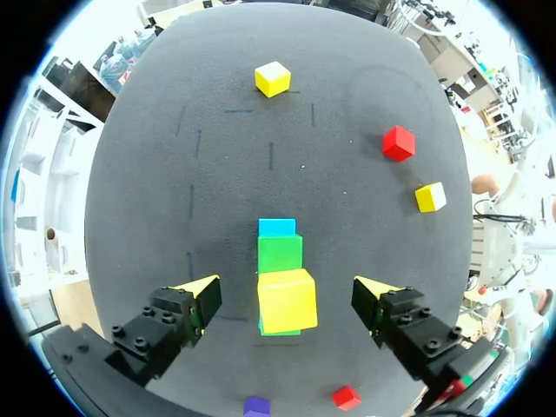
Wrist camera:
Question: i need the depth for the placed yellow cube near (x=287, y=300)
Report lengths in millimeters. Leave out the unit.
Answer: 89

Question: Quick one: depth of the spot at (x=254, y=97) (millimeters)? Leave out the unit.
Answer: 190

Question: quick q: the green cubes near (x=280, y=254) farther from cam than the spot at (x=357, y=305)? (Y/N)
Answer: Y

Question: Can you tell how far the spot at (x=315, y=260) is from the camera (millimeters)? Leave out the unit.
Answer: 182

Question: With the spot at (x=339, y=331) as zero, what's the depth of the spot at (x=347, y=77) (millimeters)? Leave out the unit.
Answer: 28

